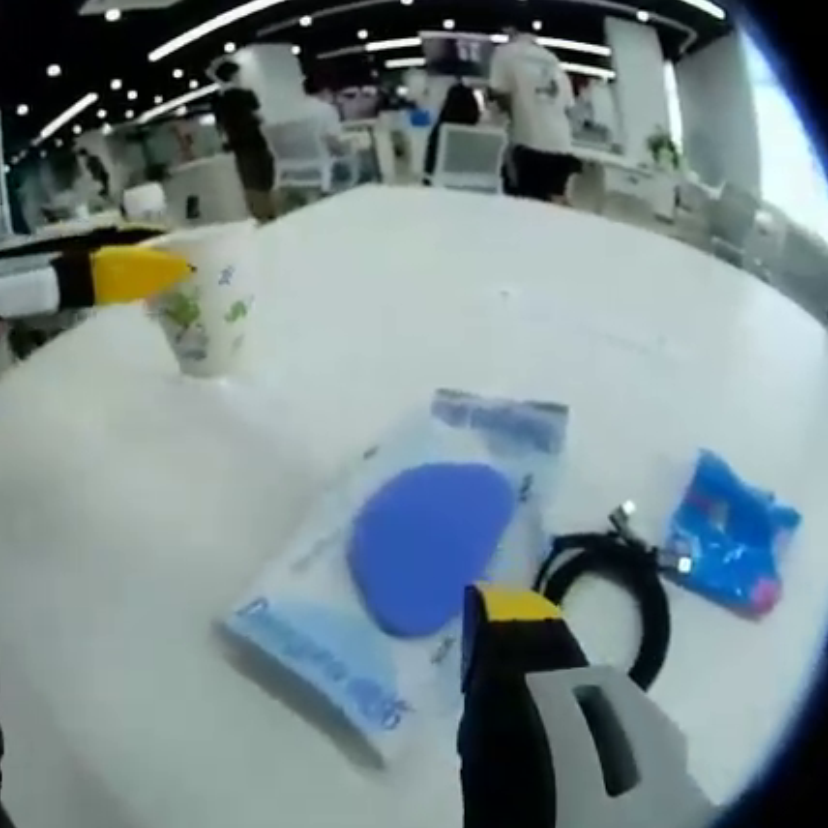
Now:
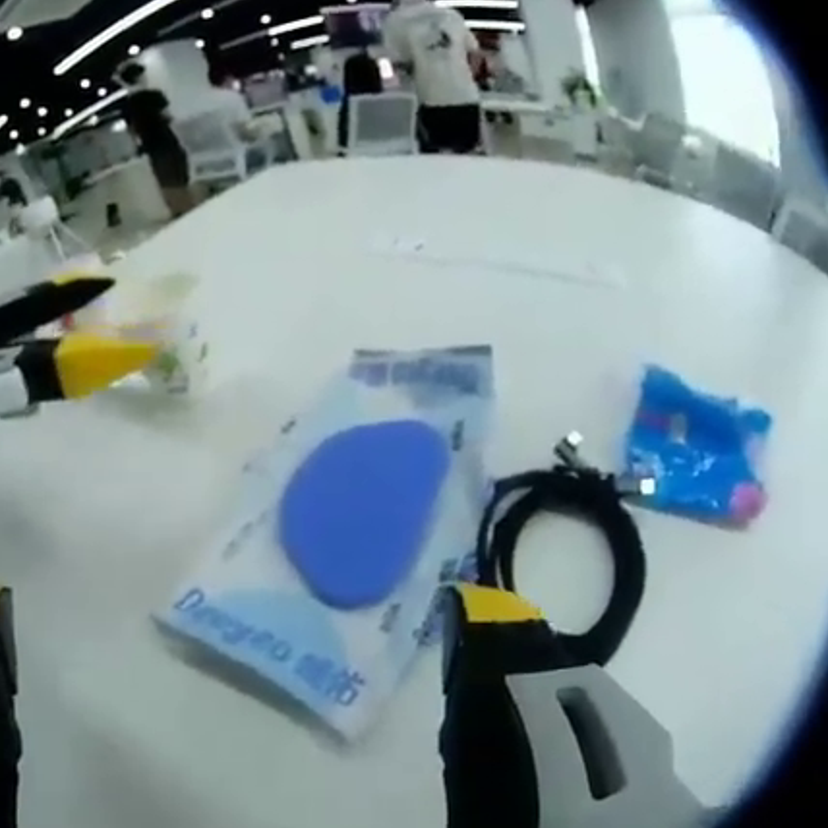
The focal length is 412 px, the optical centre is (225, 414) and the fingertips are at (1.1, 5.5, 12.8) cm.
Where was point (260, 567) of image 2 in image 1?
[326, 585]
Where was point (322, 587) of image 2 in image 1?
[382, 613]
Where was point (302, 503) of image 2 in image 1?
[375, 529]
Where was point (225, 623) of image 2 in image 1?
[287, 637]
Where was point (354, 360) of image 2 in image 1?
[436, 399]
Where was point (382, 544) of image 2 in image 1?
[444, 581]
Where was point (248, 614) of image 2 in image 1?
[310, 630]
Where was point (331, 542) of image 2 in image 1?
[398, 572]
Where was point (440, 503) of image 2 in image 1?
[500, 551]
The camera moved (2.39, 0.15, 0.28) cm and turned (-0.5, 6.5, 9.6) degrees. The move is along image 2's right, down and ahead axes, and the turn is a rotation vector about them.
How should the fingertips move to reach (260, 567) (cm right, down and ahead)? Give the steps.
Match in image 1: (326, 585)
Lens distortion: too large to triangulate
Estimated depth ≈ 18.3 cm
Right of the camera ≈ 1.6 cm
Down from the camera ≈ 7.2 cm
From the fingertips = (right, down, depth) - fingertips = (1.6, 7.2, 18.3) - (1.1, 5.5, 12.8) = (0.5, 1.7, 5.5) cm
Between the fingers? no
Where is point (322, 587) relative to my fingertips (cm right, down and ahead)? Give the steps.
Match in image 1: (382, 613)
Lens distortion: too large to triangulate
Estimated depth ≈ 16.1 cm
Right of the camera ≈ 4.1 cm
Down from the camera ≈ 7.4 cm
From the fingertips = (right, down, depth) - fingertips = (4.1, 7.4, 16.1) - (1.1, 5.5, 12.8) = (3.0, 1.9, 3.3) cm
Between the fingers? no
